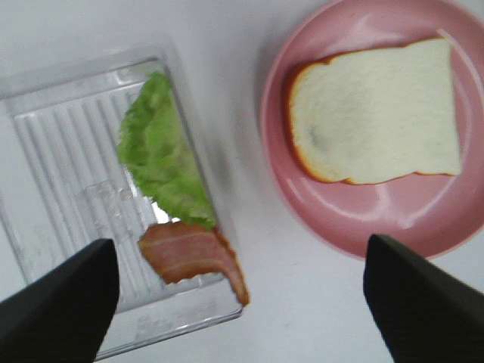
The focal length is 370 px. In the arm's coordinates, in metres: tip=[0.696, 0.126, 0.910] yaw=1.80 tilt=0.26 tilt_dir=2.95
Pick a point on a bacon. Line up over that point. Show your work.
Bacon: pixel (180, 249)
Where the gripper would land: (211, 174)
Gap right in the image ≈ -0.025 m
Gap up in the image ≈ -0.059 m
Image right, in the arm's axes = (cos(yaw), sin(yaw)) = (cos(1.80), sin(1.80)) = (-0.227, 0.974)
Image up, in the arm's axes = (-sin(yaw), cos(yaw)) = (-0.974, -0.227)
Move = gap right × image right + gap up × image up = -0.025 × (-0.227, 0.974) + (-0.059) × (-0.974, -0.227) = (0.063, -0.011) m
Goal = tip + move = (0.696, 0.126) + (0.063, -0.011) = (0.759, 0.115) m
Distance to move = √(0.063² + (-0.011)²) = 0.064 m
Lined up before the move (within 0.02 m)? 0.064 ≥ 0.02, so no
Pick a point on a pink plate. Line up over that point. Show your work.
Pink plate: pixel (431, 212)
Where the gripper would land: (211, 174)
Gap right in the image ≈ 0.183 m
Gap up in the image ≈ -0.029 m
Image right, in the arm's axes = (cos(yaw), sin(yaw)) = (cos(1.80), sin(1.80)) = (-0.227, 0.974)
Image up, in the arm's axes = (-sin(yaw), cos(yaw)) = (-0.974, -0.227)
Move = gap right × image right + gap up × image up = 0.183 × (-0.227, 0.974) + (-0.029) × (-0.974, -0.227) = (-0.013, 0.185) m
Goal = tip + move = (0.696, 0.126) + (-0.013, 0.185) = (0.683, 0.311) m
Distance to move = √((-0.013)² + 0.185²) = 0.185 m
Lined up before the move (within 0.02 m)? 0.185 ≥ 0.02, so no
